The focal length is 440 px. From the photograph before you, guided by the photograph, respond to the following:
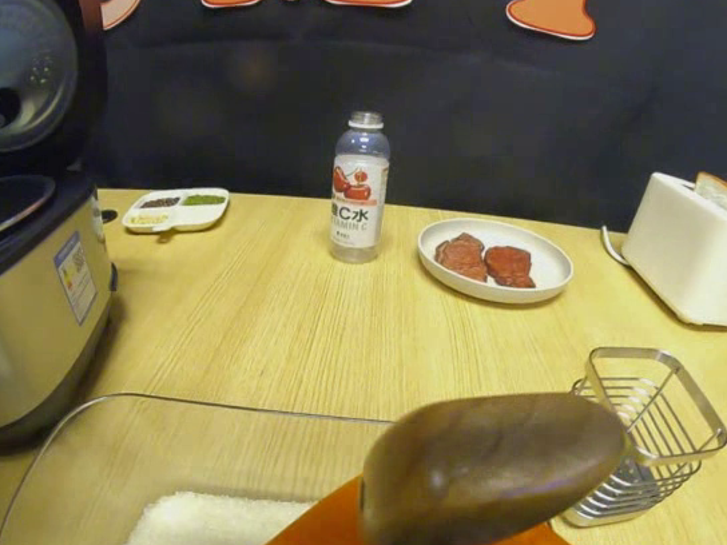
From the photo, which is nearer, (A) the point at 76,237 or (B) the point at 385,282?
(A) the point at 76,237

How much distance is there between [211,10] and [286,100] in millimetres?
244

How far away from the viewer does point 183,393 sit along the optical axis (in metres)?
0.312

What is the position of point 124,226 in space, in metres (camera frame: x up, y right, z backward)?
(0.079, -0.361, -0.577)

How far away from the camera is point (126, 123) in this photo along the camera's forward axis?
70.2 centimetres

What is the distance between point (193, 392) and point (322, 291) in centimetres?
19.7

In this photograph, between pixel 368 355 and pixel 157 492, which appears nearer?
pixel 157 492

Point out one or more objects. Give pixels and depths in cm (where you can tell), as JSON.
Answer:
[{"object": "small divided dish", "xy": [177, 209], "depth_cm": 63.6}, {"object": "clear rice container", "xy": [193, 516]}, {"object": "wire chopstick holder", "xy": [648, 426]}, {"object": "dark wooden spoon", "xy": [487, 474]}, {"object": "wooden table", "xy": [300, 329], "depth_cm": 40.3}, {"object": "bottle", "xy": [360, 186], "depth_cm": 47.4}]

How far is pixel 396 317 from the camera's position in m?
0.429

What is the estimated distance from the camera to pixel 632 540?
0.189 metres

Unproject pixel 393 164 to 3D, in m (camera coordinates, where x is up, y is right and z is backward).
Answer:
(0.214, 0.050, -0.735)

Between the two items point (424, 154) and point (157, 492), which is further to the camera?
point (424, 154)

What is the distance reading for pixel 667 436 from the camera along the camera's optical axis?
0.881 ft

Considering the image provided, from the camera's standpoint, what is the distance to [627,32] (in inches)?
21.30

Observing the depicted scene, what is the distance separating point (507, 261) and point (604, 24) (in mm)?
525

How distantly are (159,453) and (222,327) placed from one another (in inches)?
6.51

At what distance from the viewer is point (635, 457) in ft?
0.522

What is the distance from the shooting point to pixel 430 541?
0.075m
